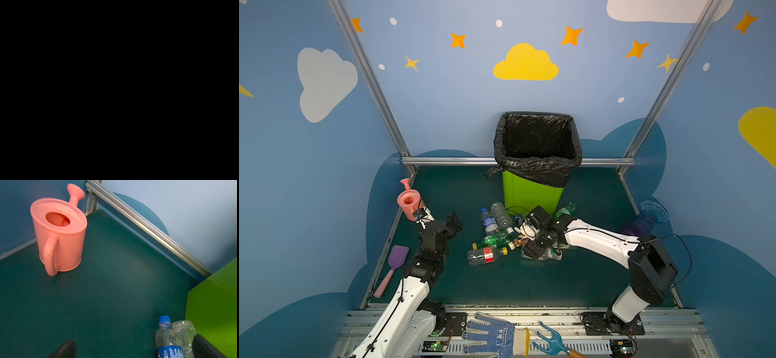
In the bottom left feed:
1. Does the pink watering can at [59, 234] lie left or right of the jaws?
Left.
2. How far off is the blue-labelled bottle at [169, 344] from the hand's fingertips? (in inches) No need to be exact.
8in away.
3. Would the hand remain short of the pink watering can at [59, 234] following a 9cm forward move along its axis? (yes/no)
Yes
